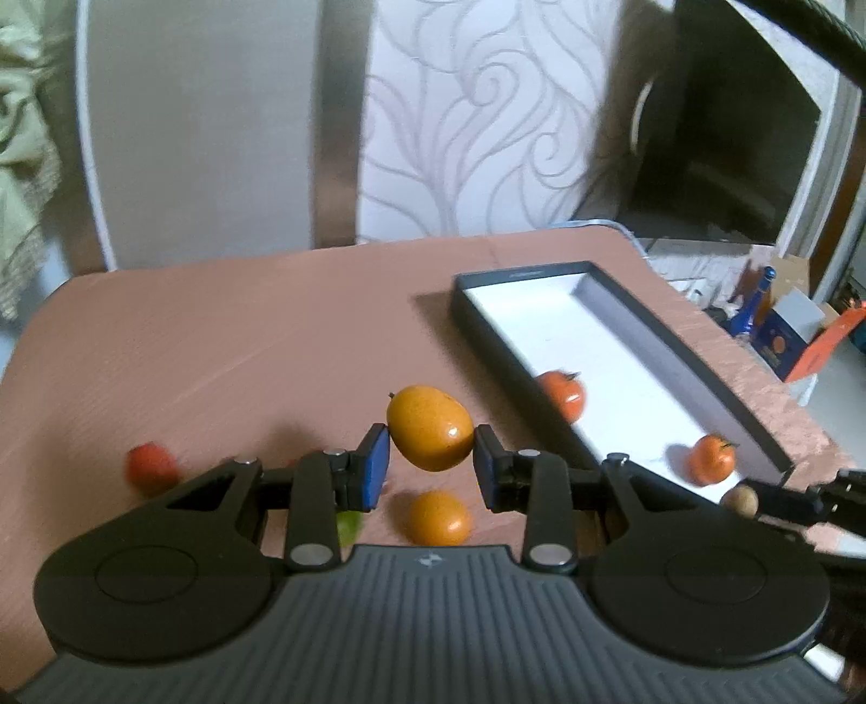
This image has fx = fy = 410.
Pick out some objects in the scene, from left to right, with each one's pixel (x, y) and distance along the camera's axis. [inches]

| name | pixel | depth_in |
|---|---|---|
| red fruit | [151, 469] | 7.2 |
| red tomato | [566, 391] | 10.3 |
| black and white tray | [650, 397] | 12.4 |
| blue bottle | [741, 324] | 40.9 |

